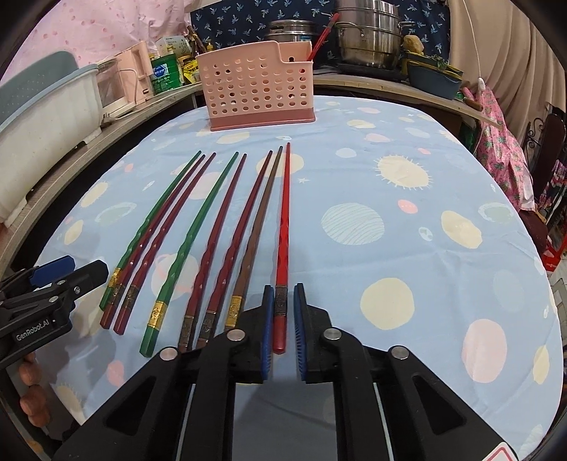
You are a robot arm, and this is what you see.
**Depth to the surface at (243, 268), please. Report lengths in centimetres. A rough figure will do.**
14 centimetres

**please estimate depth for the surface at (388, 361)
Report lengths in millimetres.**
62 millimetres

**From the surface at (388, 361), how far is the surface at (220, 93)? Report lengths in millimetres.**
389 millimetres

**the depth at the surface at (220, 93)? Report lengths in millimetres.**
292 millimetres

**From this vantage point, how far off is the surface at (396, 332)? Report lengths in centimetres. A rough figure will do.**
11 centimetres

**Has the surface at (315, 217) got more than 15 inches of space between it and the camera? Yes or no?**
no

